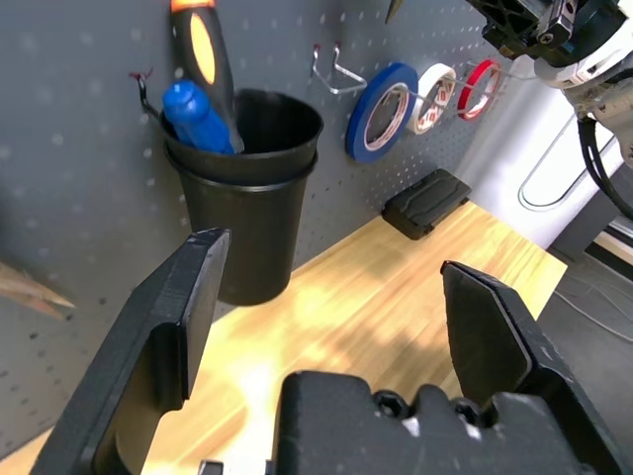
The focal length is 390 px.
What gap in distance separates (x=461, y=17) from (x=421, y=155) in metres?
0.202

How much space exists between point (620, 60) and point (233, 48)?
0.245 metres

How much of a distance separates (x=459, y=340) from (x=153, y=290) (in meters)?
0.081

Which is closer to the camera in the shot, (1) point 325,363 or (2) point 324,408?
(2) point 324,408

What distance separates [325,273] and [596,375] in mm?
1116

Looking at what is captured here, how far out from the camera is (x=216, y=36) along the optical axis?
19.6cm

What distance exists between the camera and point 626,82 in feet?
0.837

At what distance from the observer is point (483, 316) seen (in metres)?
0.099

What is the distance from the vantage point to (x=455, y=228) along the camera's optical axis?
67.0cm

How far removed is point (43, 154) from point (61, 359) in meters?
0.153

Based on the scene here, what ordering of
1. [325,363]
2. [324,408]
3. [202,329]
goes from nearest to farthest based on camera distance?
[324,408] < [202,329] < [325,363]

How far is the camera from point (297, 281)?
54.6 centimetres

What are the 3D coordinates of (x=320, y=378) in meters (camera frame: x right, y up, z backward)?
(0.001, -0.023, -0.065)

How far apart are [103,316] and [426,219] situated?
1.608 feet

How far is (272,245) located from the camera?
0.711 feet

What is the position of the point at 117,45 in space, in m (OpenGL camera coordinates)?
(-0.098, 0.098, -0.195)

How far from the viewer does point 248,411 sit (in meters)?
0.411

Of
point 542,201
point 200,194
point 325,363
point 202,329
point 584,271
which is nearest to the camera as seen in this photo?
point 202,329

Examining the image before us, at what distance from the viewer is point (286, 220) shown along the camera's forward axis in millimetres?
212

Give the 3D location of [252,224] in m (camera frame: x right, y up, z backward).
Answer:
(-0.031, 0.009, -0.199)

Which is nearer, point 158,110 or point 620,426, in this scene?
point 158,110

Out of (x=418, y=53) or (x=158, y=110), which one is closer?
(x=158, y=110)

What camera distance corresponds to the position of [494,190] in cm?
104.4
